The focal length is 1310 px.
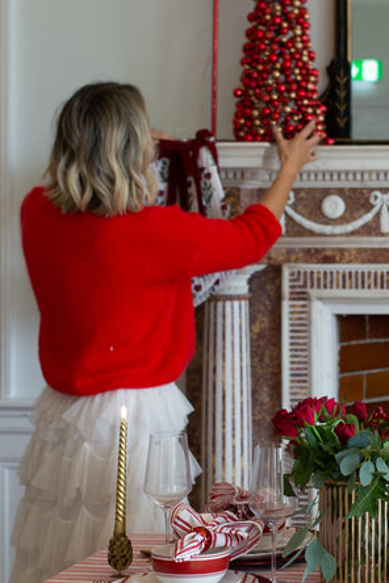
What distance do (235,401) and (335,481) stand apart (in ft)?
5.17

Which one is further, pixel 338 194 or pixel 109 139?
pixel 338 194

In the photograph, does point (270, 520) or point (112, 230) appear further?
point (112, 230)

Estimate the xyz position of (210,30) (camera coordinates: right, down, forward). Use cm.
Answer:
(5, -73, 382)

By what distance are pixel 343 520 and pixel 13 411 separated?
194 centimetres

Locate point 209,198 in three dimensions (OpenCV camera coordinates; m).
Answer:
(0.04, -0.25, 3.58)

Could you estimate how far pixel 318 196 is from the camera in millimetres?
3653

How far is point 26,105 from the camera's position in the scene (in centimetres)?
390

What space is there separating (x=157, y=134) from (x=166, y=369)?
0.82m

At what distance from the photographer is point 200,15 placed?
12.5 ft

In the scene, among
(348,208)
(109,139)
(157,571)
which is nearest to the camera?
(157,571)

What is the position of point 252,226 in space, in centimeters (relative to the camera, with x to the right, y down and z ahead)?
(14, -15, 311)

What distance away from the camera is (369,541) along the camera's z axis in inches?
80.5

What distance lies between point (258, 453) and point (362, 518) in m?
0.20

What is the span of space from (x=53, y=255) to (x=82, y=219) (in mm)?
112

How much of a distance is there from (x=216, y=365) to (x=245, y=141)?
0.61 meters

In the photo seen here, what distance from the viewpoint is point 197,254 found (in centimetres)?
290

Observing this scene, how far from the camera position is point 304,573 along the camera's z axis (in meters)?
2.13

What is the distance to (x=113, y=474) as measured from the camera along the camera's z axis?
113 inches

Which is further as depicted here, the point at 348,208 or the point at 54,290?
the point at 348,208

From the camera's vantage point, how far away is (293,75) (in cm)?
357

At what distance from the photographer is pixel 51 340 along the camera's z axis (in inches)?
119

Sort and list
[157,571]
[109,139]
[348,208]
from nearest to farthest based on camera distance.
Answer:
[157,571] < [109,139] < [348,208]
